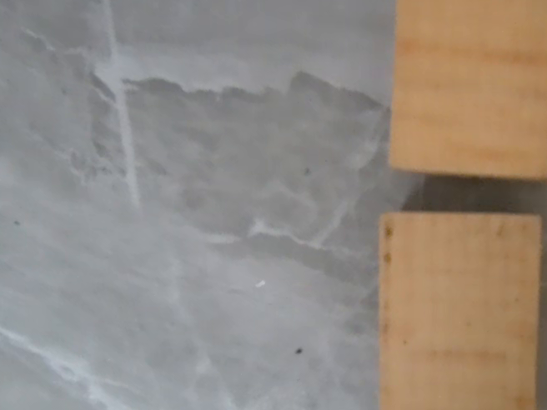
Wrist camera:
1. Estimate the real-world distance between the point at (336, 260) and the point at (210, 199). Use inches.
1
2. Estimate the real-world distance between the point at (28, 340) and the point at (171, 107). Use inches.
2
3. Estimate the real-world distance between the point at (291, 183) and the point at (502, 14). Use inches.
2
